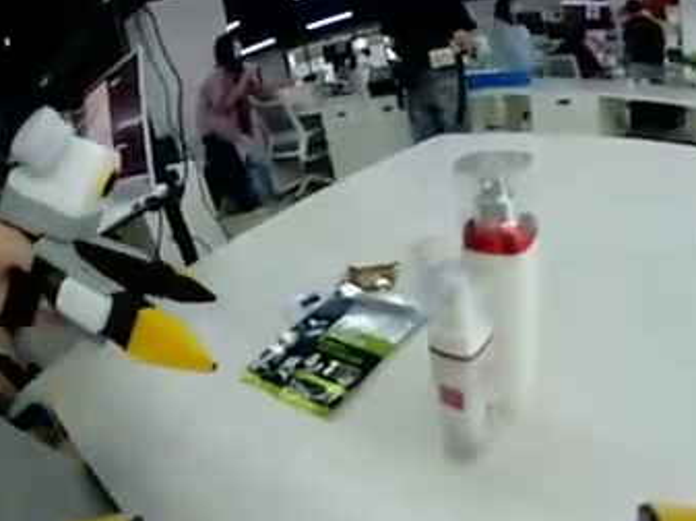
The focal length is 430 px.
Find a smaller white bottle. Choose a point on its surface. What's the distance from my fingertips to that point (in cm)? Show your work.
Where the fingertips would meet: at (426, 500), depth: about 12.8 cm
Smaller white bottle: at (457, 321), depth: about 21.1 cm
Forward = object depth - fingertip depth = 21.1 - 12.8 = 8.3 cm
Right of the fingertips: about 2.1 cm
Down from the fingertips: about -5.7 cm
Distance = sqrt(forward^2 + right^2 + down^2) = sqrt(8.3^2 + 2.1^2 + (-5.7)^2) = 10.3 cm
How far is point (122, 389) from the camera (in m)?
0.392
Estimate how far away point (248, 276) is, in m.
0.566
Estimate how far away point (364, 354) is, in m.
0.366
